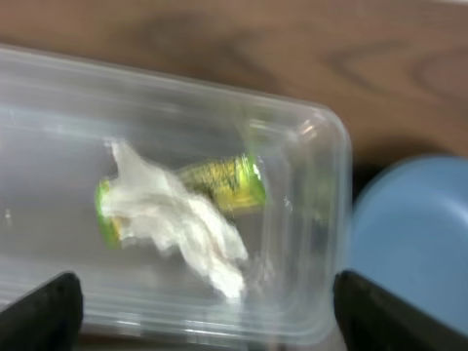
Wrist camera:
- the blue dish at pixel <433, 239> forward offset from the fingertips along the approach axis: 16.5 cm
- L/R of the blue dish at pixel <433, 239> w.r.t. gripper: Right
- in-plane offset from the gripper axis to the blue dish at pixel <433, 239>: Right by 21.2 cm and down by 10.8 cm
